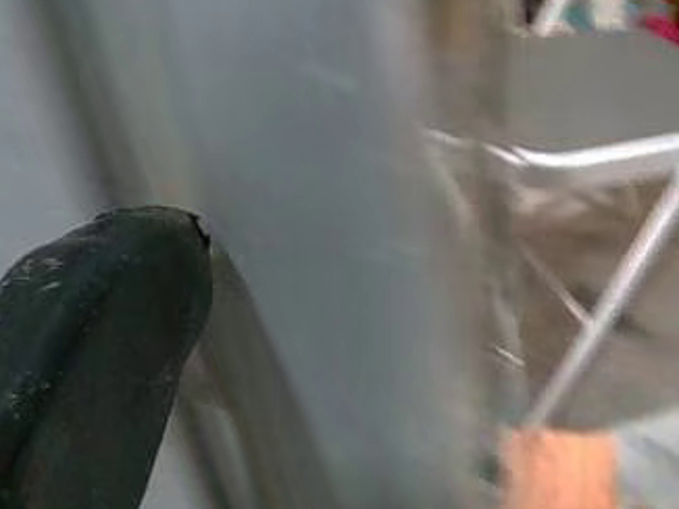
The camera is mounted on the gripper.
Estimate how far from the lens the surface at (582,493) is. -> Roughly 33.9 in.
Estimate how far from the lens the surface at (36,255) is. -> Roughly 3.2 in.
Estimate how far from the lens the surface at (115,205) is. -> Roughly 4.7 in.
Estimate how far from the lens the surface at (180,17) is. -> Roughly 3.7 in.
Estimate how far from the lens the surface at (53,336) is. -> Roughly 2.8 in.
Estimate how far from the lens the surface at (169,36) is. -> Roughly 3.8 in.
